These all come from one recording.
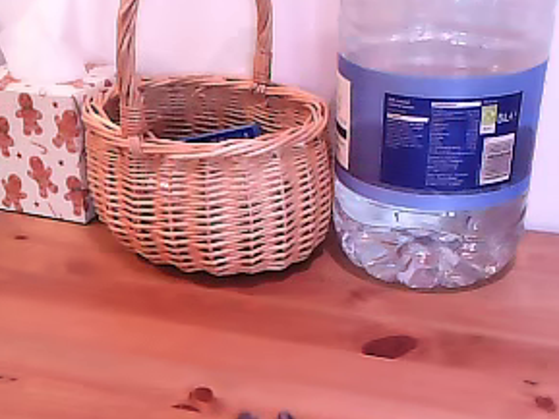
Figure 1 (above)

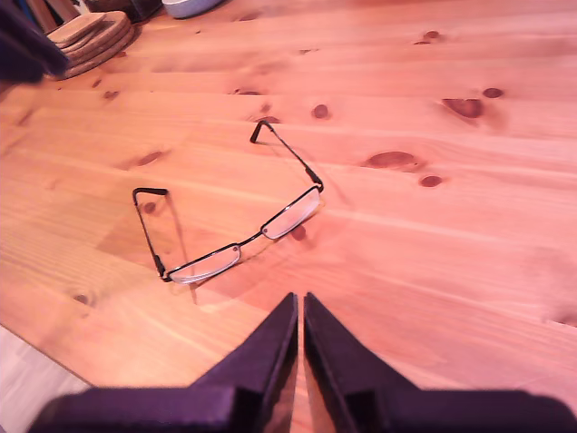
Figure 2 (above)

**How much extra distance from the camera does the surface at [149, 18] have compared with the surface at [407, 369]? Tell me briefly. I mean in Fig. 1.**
The surface at [149, 18] is 21 centimetres farther back.

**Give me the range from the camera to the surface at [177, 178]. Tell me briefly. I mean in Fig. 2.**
Maybe 40 centimetres.

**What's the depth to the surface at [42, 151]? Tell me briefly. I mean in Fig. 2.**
Estimated at 55 centimetres.

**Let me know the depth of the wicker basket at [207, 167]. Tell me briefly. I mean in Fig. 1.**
About 65 centimetres from the camera.

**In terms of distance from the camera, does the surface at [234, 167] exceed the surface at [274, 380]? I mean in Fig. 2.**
Yes.

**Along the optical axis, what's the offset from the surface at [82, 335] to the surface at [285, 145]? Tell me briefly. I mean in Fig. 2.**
Around 8 centimetres deeper.

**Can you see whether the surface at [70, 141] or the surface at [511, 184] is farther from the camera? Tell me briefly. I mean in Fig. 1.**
the surface at [70, 141]

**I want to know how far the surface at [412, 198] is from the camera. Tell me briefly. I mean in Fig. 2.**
29 centimetres from the camera.

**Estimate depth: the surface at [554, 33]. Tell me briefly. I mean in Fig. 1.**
The camera is 71 centimetres from the surface at [554, 33].

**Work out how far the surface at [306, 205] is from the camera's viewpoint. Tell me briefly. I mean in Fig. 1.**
About 69 centimetres from the camera.

